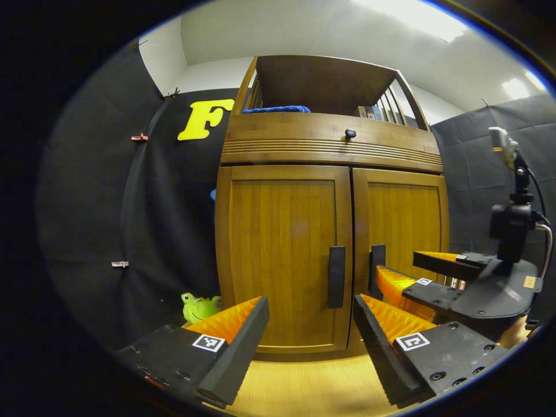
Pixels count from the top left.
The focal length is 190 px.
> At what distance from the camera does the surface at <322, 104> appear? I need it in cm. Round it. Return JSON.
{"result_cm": 77}
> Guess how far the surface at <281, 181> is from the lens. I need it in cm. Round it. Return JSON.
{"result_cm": 37}
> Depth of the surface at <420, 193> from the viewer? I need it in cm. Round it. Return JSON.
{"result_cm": 35}
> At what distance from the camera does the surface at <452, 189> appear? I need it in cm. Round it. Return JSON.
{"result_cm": 74}
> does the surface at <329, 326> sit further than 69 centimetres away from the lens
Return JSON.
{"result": false}
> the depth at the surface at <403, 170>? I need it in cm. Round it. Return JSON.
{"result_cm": 36}
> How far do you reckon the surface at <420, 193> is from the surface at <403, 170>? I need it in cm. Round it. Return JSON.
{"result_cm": 8}
